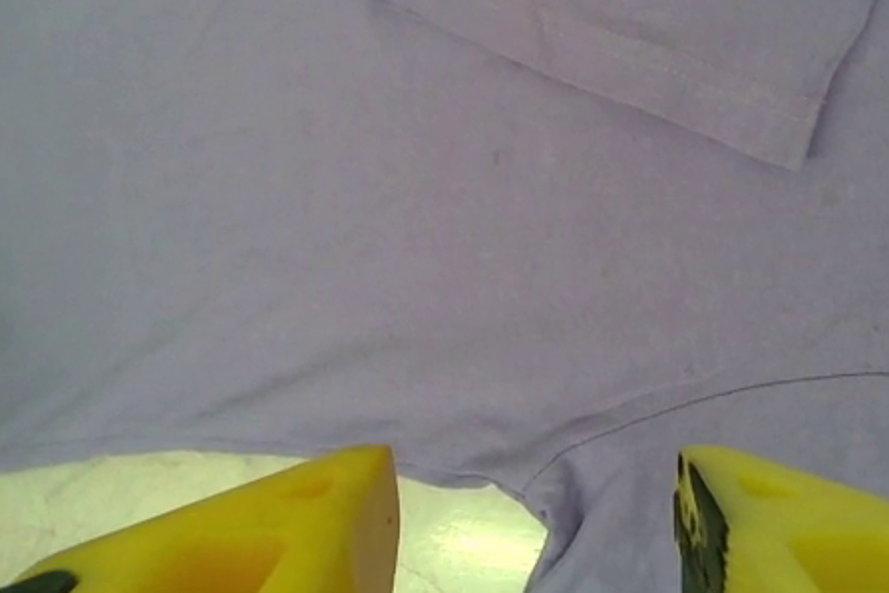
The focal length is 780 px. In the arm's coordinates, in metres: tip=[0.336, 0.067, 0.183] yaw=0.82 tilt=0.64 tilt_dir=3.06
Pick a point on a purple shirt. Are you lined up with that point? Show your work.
Purple shirt: at (494, 152)
Going straight down, the gripper lands at: (760, 313)
Offset right in the image ~ -0.095 m
Offset up in the image ~ 0.056 m
Image right, in the arm's axes = (cos(yaw), sin(yaw)) = (cos(0.82), sin(0.82)) = (0.682, 0.731)
Image up, in the arm's axes = (-sin(yaw), cos(yaw)) = (-0.731, 0.682)
Move = offset right * image right + offset up * image up = -0.095 * (0.682, 0.731) + 0.056 * (-0.731, 0.682) = (-0.106, -0.031) m
Target = tip + move = (0.336, 0.067) + (-0.106, -0.031) = (0.230, 0.036) m
Length of the move = sqrt((-0.106)**2 + (-0.031)**2) = 0.110 m
Lined up (within 0.02 m)? 0.110 >= 0.02, so no
